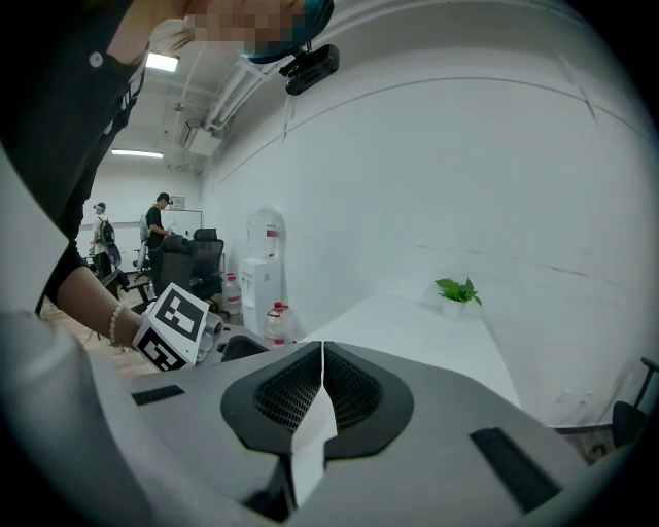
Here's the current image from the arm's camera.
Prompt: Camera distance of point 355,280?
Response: I'd say 0.99m.

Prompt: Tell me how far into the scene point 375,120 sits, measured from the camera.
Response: Depth: 0.79m.

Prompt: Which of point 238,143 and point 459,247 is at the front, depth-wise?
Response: Point 459,247 is the nearer one.

